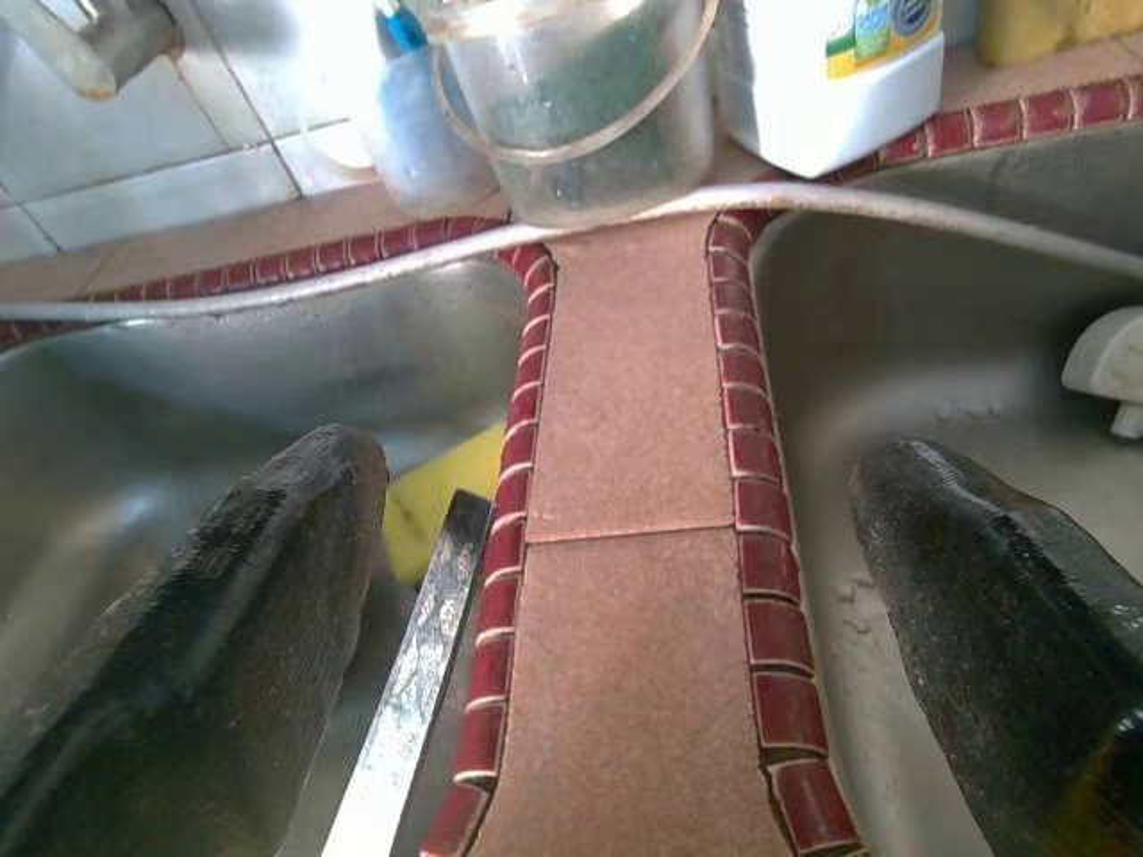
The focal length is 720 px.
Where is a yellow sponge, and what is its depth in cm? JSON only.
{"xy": [418, 499], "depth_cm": 41.7}
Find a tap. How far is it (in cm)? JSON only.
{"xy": [125, 34], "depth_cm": 34.2}
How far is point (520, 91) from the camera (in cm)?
27.6
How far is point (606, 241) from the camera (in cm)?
31.7
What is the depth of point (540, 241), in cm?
33.1
